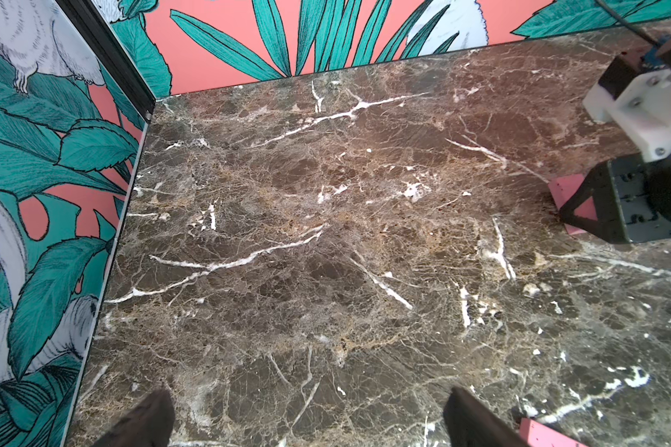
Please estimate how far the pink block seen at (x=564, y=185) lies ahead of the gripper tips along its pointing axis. Around 25.1 cm
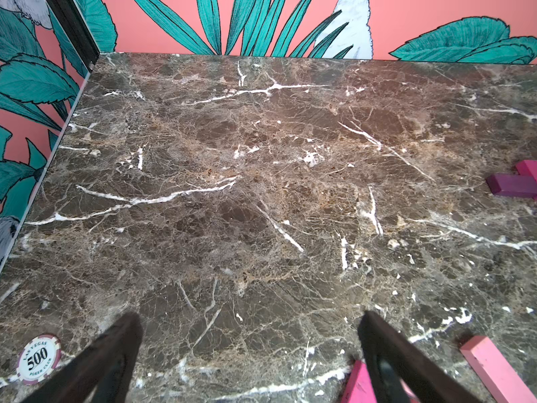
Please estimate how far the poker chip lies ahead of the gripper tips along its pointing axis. Around 7.5 cm
